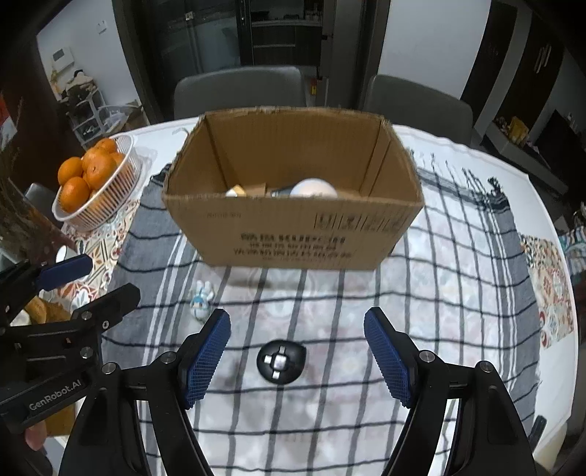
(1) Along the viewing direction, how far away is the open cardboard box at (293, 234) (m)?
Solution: approx. 0.214 m
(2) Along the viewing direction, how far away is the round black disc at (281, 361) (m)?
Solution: approx. 0.225 m
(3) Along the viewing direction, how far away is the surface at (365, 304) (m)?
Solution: approx. 0.279 m
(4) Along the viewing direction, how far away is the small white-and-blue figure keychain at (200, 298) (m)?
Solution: approx. 0.258 m
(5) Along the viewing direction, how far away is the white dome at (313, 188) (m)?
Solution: approx. 0.291 m
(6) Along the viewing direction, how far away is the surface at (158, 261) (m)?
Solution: approx. 0.302 m
